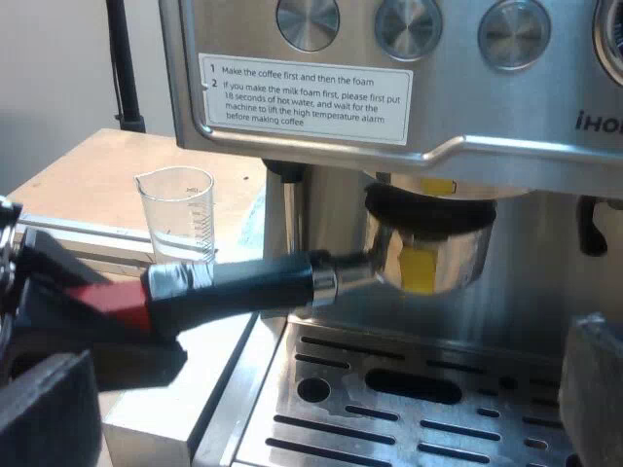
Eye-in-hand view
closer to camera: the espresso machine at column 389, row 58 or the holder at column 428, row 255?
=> espresso machine
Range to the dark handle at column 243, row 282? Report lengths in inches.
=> 10.2
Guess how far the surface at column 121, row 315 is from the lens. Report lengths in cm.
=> 24.5
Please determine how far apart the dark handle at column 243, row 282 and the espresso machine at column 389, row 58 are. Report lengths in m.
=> 0.120
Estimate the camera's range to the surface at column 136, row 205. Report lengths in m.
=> 0.623
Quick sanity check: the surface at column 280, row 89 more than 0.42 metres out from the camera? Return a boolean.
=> False
